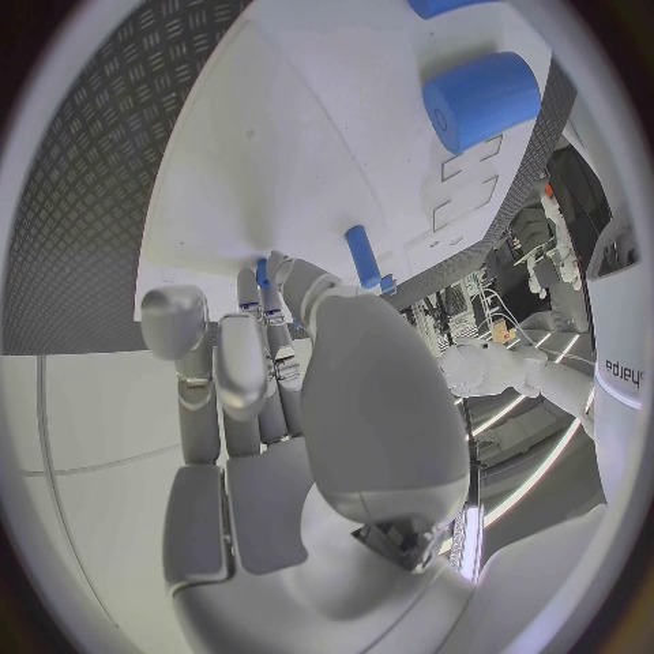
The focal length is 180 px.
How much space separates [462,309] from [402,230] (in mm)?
2939

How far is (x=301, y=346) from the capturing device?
113.0 centimetres

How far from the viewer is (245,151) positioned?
61 mm

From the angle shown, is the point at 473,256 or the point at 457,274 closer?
the point at 473,256

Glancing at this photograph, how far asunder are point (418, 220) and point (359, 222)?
72 millimetres

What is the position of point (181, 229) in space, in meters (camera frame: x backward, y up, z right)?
(-0.078, 0.043, -0.077)

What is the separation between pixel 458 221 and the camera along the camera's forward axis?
172 mm

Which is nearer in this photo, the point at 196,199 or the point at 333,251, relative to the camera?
the point at 196,199

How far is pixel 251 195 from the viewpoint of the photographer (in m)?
0.083

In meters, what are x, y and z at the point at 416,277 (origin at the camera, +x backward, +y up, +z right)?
(-0.365, 0.087, 0.210)

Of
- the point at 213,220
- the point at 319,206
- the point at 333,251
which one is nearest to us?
the point at 213,220

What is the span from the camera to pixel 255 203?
8.8 centimetres

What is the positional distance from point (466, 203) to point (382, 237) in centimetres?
9.6

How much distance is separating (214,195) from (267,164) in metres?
0.029

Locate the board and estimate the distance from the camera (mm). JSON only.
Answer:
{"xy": [342, 151], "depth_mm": 78}

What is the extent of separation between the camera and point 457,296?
2.275 metres

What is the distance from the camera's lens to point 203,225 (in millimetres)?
84

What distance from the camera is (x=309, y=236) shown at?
0.436 feet
